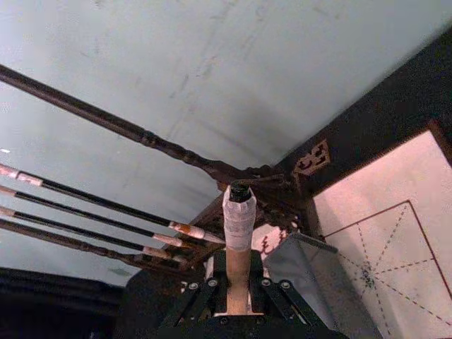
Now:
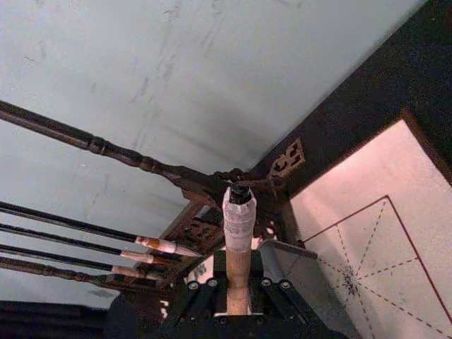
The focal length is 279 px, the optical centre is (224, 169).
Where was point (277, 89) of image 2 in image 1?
[308, 92]
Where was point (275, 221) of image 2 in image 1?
[299, 216]
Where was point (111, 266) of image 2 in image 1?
[143, 247]
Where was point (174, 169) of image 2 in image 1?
[212, 164]
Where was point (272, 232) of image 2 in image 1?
[296, 226]
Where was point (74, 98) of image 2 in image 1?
[118, 91]
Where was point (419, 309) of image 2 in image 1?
[431, 304]
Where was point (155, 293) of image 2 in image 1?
[177, 274]
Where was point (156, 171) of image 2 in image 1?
[196, 164]
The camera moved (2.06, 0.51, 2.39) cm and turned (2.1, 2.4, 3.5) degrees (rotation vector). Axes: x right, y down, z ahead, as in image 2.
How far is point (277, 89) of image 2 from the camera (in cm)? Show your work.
Match in image 1: (308, 92)
Lens distortion: small
Without the rotation = (308, 92) rotated by (-2.1, -2.4, -3.5) degrees = (290, 99)
Shift in x = 290 - 277 = 13 px
Pixels from centre = 290 - 224 = 66 px
Depth = (focal length * move right - pixels from centre * move ahead) / shift = (279 * 2.06 - 66 * 2.39) / 13 = (574.74 - 157.74) / 13 = 417 / 13 = 32.1 cm
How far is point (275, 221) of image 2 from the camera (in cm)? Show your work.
Match in image 1: (299, 216)
Lens distortion: small
Without the rotation = (299, 216) rotated by (-2.1, -2.4, -3.5) degrees = (290, 222)
Shift in x = 290 - 275 = 15 px
Pixels from centre = 290 - 224 = 66 px
Depth = (focal length * move right - pixels from centre * move ahead) / shift = (279 * 2.06 - 66 * 2.39) / 15 = (574.74 - 157.74) / 15 = 417 / 15 = 27.8 cm
